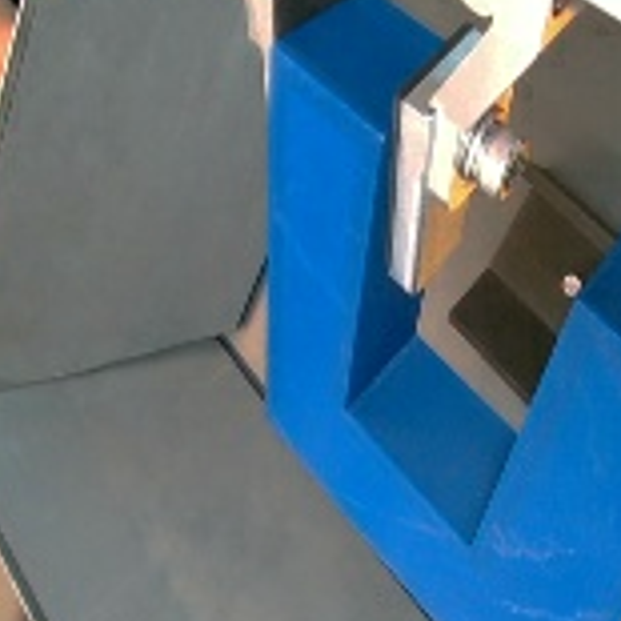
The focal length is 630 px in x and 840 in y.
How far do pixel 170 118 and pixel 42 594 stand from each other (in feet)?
0.899

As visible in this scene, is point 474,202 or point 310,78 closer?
point 310,78

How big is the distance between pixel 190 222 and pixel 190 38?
0.102 metres

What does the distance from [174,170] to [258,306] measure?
4.19 inches

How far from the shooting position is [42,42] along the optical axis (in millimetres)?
426

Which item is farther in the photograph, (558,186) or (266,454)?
(266,454)

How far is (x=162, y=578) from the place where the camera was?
1.492 feet

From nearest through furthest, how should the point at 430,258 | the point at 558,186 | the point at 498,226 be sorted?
the point at 430,258 → the point at 558,186 → the point at 498,226

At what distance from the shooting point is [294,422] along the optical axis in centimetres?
18.1

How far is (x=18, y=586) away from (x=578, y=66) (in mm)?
463

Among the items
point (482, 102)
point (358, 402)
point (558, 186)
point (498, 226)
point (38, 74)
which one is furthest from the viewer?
point (38, 74)

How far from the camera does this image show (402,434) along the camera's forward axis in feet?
0.522

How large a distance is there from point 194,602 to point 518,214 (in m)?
0.300

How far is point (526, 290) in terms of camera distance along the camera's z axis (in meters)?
0.388

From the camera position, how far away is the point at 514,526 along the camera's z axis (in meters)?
0.128

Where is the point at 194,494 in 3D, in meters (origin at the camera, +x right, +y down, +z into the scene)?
(-0.088, 0.106, 0.478)

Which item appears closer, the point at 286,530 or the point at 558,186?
the point at 558,186

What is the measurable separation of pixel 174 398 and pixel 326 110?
41.3 cm

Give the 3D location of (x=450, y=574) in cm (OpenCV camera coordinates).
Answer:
(3.5, 4.9, 15.3)

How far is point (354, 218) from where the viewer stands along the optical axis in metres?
0.128

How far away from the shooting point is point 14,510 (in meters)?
0.476

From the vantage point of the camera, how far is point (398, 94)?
4.47 inches

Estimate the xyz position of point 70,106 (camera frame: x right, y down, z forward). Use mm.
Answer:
(-168, -107, 442)
